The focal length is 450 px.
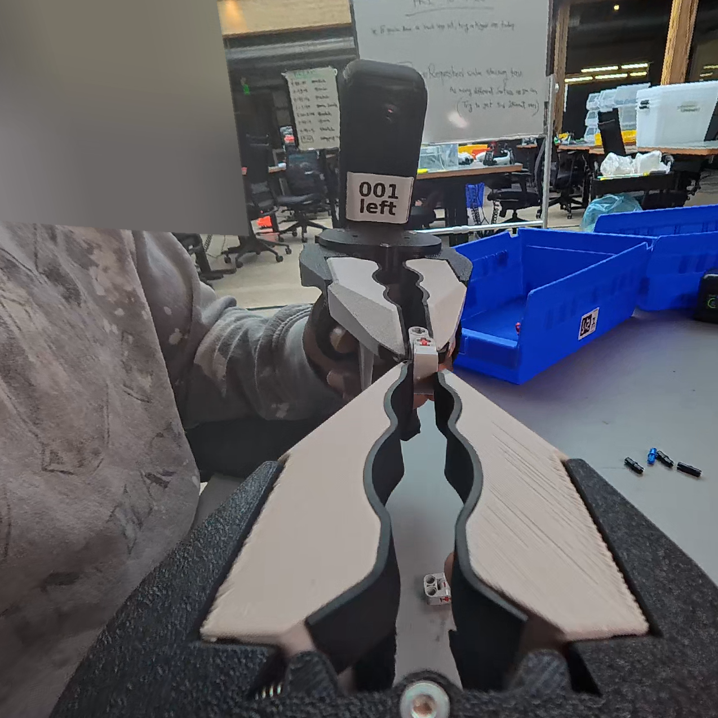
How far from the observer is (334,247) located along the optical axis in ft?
0.863

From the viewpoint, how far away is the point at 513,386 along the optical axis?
1.497ft

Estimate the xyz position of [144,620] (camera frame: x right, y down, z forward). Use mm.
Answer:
(-30, 38, 66)

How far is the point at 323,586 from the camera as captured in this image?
0.221ft

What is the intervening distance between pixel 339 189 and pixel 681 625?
277 mm

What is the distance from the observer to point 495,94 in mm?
2291

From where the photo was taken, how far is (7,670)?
8.44 inches

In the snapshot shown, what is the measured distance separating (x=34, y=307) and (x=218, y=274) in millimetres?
4397

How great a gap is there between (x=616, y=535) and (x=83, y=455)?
0.278 meters

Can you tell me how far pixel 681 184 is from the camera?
303.0 centimetres

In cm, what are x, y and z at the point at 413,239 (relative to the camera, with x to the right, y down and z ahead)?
(3.6, -7.0, 28.1)

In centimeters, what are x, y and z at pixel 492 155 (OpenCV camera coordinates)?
(90.5, -130.6, 303.6)

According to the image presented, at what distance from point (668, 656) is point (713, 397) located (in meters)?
0.441

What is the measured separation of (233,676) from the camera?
57 millimetres

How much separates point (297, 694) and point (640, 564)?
5.4cm

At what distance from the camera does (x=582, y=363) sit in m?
0.480

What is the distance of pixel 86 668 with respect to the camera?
62 mm
